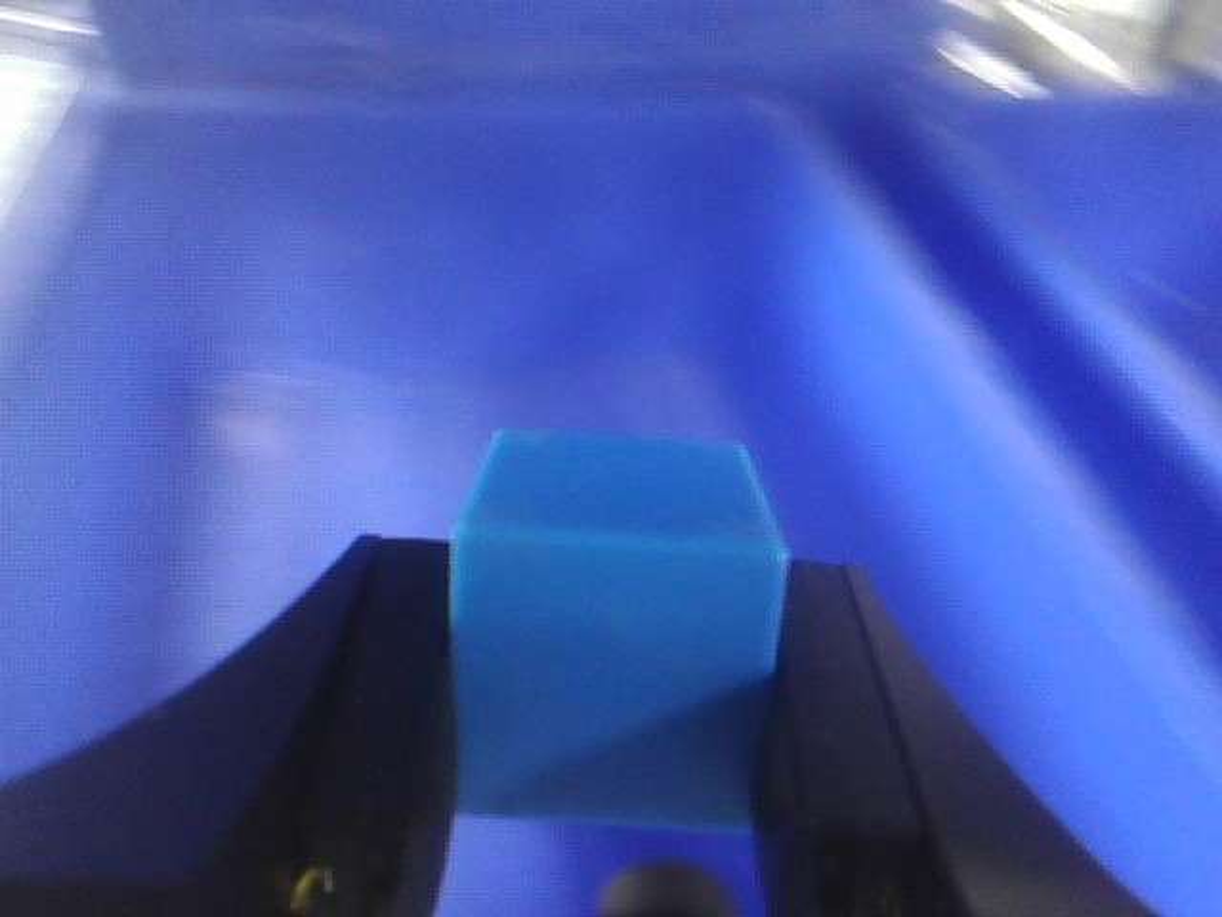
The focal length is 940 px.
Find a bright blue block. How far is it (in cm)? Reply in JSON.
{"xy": [621, 562], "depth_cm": 9.3}
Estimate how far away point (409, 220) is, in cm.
48.6
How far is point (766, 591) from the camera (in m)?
0.09
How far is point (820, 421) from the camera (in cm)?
42.9
